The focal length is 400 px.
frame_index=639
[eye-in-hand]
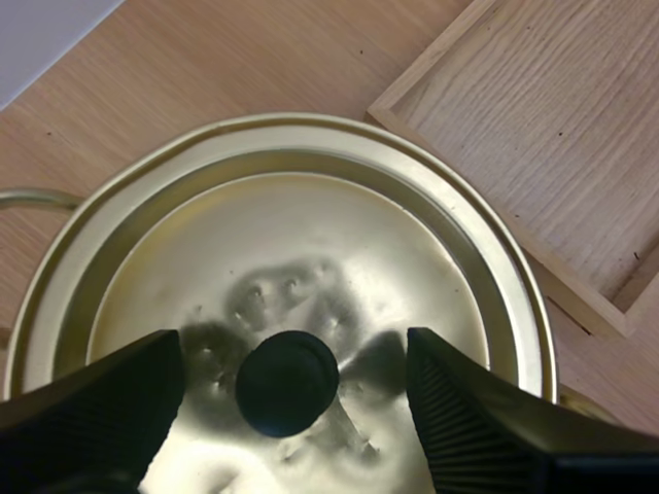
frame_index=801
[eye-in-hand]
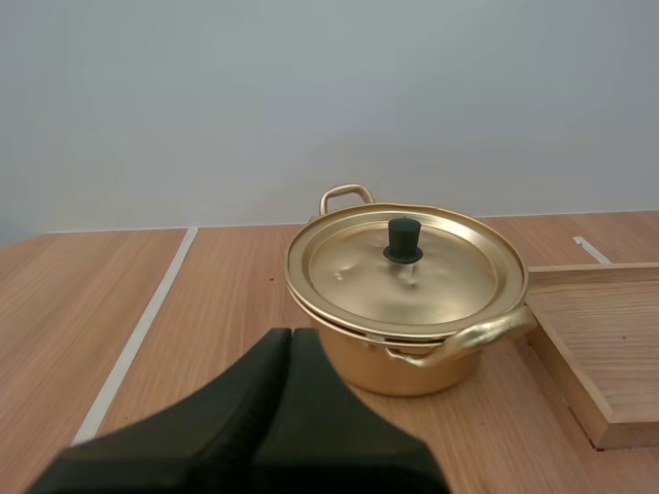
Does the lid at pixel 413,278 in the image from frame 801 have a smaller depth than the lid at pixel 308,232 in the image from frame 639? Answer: No
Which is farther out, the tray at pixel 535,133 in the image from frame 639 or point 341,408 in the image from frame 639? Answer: The tray at pixel 535,133 in the image from frame 639
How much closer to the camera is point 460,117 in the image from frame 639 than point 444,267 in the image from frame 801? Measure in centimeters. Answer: 6.5 cm
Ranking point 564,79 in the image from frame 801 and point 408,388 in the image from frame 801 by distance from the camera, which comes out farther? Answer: Point 564,79 in the image from frame 801
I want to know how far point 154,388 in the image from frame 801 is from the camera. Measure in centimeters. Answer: 28.2 cm
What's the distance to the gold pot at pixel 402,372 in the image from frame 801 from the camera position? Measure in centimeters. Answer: 24.8 cm
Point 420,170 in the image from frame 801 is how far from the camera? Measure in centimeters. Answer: 46.7 cm
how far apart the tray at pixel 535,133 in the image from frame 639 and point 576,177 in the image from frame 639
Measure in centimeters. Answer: 3.1 cm
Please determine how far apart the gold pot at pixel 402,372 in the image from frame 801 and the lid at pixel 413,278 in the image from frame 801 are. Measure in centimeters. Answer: 6.0 cm
